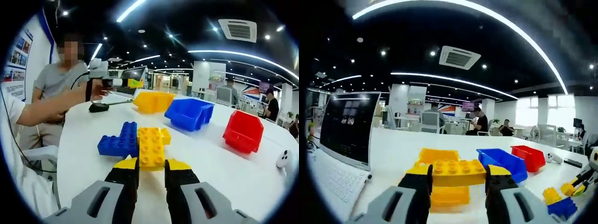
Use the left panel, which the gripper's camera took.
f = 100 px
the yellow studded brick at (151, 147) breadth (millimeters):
32
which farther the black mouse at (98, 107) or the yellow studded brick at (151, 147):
black mouse
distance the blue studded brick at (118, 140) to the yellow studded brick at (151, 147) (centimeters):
6.6
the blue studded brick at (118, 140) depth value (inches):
6.2
